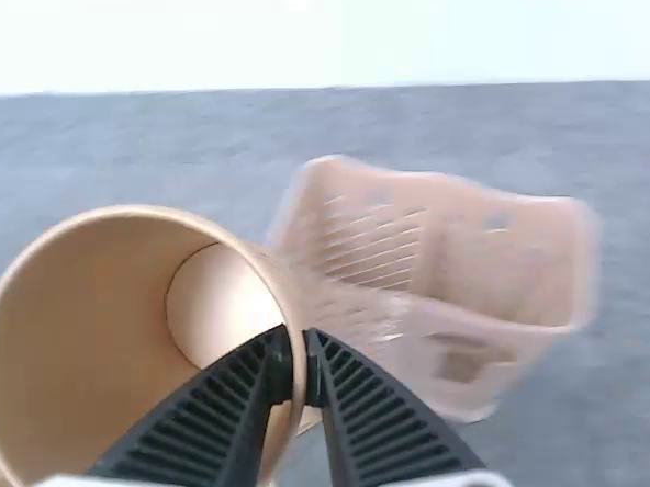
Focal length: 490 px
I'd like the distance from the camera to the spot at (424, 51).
Looks like 534 mm.
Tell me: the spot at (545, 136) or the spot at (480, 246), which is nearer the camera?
The spot at (480, 246).
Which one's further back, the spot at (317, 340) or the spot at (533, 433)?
The spot at (533, 433), I'd say.
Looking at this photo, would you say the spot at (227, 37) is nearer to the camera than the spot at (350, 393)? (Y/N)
N
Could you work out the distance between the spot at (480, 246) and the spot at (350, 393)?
Around 222 mm.
